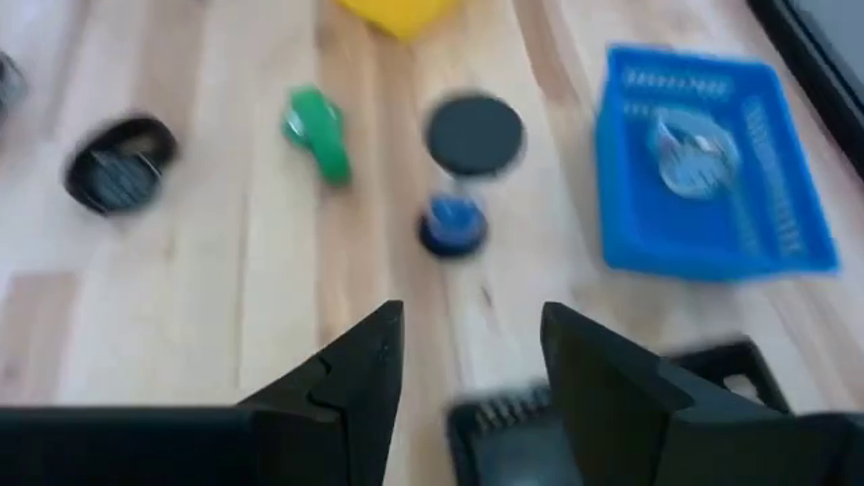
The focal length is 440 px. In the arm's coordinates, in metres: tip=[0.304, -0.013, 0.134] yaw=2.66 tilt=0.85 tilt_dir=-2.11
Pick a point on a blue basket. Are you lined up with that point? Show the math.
Blue basket: pixel (748, 234)
Where the gripper would land if lowered vertically: (435, 408)
Gap right in the image ≈ 0.203 m
Gap up in the image ≈ 0.106 m
Image right, in the arm's axes = (cos(yaw), sin(yaw)) = (cos(2.66), sin(2.66)) = (-0.886, 0.463)
Image up, in the arm's axes = (-sin(yaw), cos(yaw)) = (-0.463, -0.886)
Move = gap right × image right + gap up × image up = 0.203 × (-0.886, 0.463) + 0.106 × (-0.463, -0.886) = (-0.229, 0.000) m
New position = tip + move = (0.304, -0.013) + (-0.229, 0.000) = (0.075, -0.013) m
Distance to move = √((-0.229)² + 0.000²) = 0.229 m
Lined up (within 0.02 m)? 0.229 ≥ 0.02, so no
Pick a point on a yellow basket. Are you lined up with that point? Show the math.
Yellow basket: pixel (407, 26)
Where the gripper would land if lowered vertically: (435, 408)
Gap right in the image ≈ -0.024 m
Gap up in the image ≈ 0.296 m
Image right, in the arm's axes = (cos(yaw), sin(yaw)) = (cos(2.66), sin(2.66)) = (-0.886, 0.463)
Image up, in the arm's axes = (-sin(yaw), cos(yaw)) = (-0.463, -0.886)
Move = gap right × image right + gap up × image up = -0.024 × (-0.886, 0.463) + 0.296 × (-0.463, -0.886) = (-0.116, -0.273) m
New position = tip + move = (0.304, -0.013) + (-0.116, -0.273) = (0.188, -0.286) m
Distance to move = √((-0.116)² + (-0.273)²) = 0.297 m
Lined up (within 0.02 m)? 0.297 ≥ 0.02, so no
